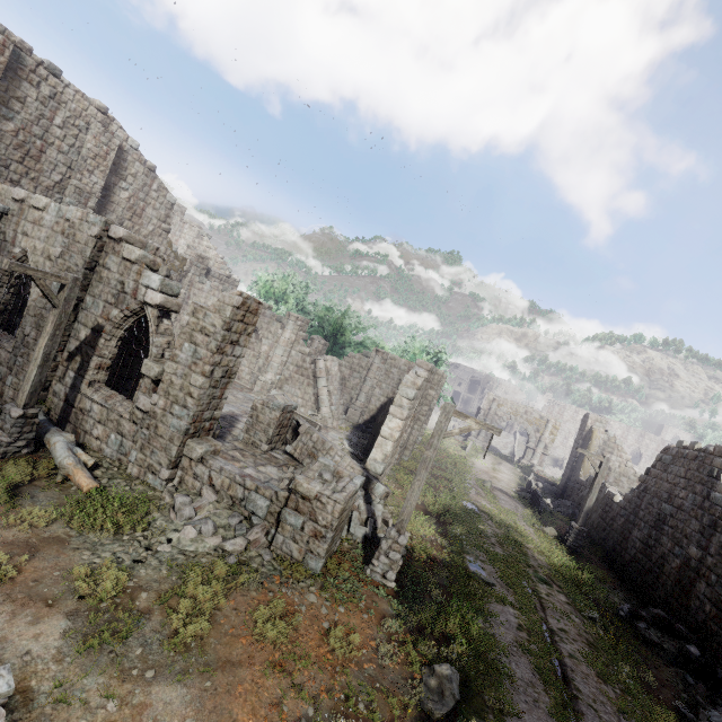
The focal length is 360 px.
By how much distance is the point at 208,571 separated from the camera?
7.02m

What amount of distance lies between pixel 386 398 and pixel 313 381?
21.4 ft

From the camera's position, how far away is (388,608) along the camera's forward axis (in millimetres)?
8242

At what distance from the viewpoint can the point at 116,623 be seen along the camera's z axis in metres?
5.48

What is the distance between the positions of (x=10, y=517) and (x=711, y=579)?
19.4 metres

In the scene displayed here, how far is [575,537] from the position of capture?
17266 millimetres

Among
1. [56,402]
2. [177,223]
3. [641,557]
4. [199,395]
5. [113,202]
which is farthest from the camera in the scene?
[177,223]

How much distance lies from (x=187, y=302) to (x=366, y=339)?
15.4 m

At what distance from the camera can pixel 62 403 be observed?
11148mm

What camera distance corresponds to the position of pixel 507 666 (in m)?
7.62

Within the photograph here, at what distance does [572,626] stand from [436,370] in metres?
13.1

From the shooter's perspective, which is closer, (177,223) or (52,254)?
(52,254)

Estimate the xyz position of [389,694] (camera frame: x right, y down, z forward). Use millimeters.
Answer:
(489, 5670, 6141)

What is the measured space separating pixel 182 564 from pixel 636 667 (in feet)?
39.7

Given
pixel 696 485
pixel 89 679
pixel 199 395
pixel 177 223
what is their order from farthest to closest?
pixel 177 223 > pixel 696 485 > pixel 199 395 > pixel 89 679

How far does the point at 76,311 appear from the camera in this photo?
36.7 ft

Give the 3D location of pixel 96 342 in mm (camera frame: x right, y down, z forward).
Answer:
(-8067, -568, 11008)

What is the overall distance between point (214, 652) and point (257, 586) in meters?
1.64

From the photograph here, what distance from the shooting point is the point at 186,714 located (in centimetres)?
472

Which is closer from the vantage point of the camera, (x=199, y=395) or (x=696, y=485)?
(x=199, y=395)

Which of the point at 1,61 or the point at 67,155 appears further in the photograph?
the point at 67,155

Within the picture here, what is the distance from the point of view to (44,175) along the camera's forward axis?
17484mm

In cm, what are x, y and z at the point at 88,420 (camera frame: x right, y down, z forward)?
(-818, 178, 1084)
